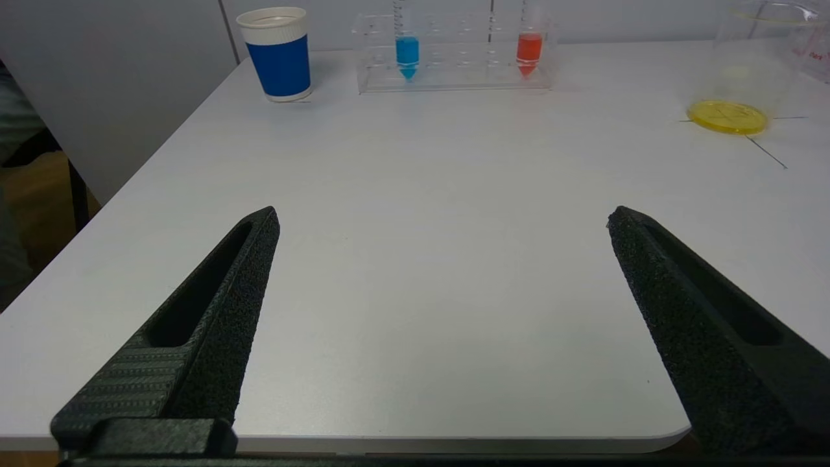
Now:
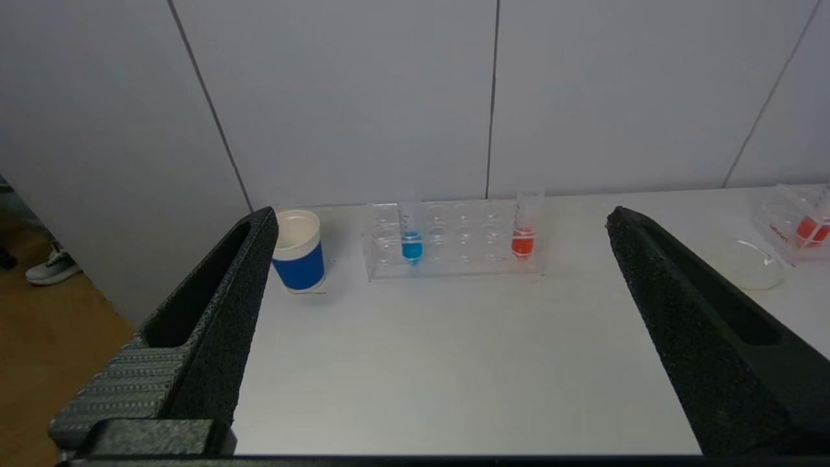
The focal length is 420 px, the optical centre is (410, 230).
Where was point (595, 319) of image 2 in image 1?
[609, 112]
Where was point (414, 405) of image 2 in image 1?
[405, 169]
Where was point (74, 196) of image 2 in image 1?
[43, 38]
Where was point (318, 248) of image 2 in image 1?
[302, 41]
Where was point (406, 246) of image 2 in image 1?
[401, 46]
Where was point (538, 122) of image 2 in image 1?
out of view
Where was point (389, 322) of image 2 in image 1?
[380, 117]
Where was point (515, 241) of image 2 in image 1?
[521, 40]
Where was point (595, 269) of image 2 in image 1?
[608, 83]
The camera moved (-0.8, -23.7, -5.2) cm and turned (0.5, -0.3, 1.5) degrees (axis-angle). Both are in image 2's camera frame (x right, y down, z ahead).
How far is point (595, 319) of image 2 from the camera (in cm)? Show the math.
Match in image 1: (609, 112)
Lens distortion: small
Without the rotation = (609, 112) rotated by (-0.5, 0.3, -1.5) degrees = (608, 110)
Disparity in y = 110 − 319 = -209 px
Pixels from centre = 110 − 230 = -120 px
Depth = (focal length × move down − pixels from centre × move ahead) ÷ disparity = (420 × (-23.7) − (-120) × (-5.2)) ÷ (-209) = (-9954 − 624) ÷ (-209) = -10578 ÷ (-209) = 50.6 cm
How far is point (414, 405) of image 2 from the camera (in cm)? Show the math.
Match in image 1: (405, 169)
Lens distortion: small
Without the rotation = (405, 169) rotated by (-0.5, 0.3, -1.5) degrees = (406, 173)
Disparity in y = 173 − 405 = -232 px
Pixels from centre = 173 − 230 = -57 px
Depth = (focal length × move down − pixels from centre × move ahead) ÷ disparity = (420 × (-23.7) − (-57) × (-5.2)) ÷ (-232) = (-9954 − 296.4) ÷ (-232) = -10250.4 ÷ (-232) = 44.2 cm
